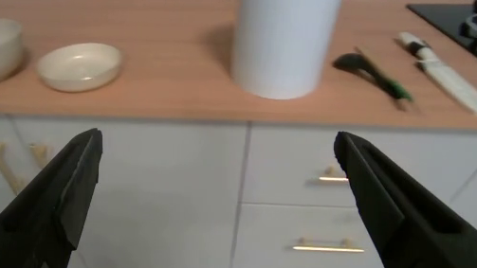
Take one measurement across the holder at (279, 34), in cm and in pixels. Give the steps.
True span: about 13.1 cm
Edges: (234, 30), (329, 40)
Span in the image = sqrt((329 - 234)^2 + (40 - 30)^2) = 96 px
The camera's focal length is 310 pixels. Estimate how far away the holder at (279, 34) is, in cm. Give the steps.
Depth = focal length * true span / span in the image = 310 * 13.1 / 96 = 42.3 cm
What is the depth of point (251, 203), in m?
0.620
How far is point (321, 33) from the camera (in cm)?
40.1
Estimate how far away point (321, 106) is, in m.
0.452
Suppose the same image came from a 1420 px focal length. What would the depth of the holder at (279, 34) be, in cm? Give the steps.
Depth = focal length * true span / span in the image = 1420 * 13.1 / 96 = 193.8 cm
